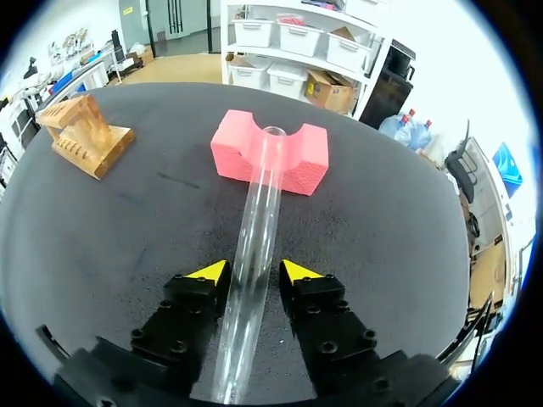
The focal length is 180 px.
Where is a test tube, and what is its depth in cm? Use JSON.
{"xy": [242, 320], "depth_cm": 8.5}
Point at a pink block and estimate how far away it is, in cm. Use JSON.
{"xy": [236, 143], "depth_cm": 11.8}
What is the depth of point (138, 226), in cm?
11.9
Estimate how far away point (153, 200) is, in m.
0.132
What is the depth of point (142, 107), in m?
0.203
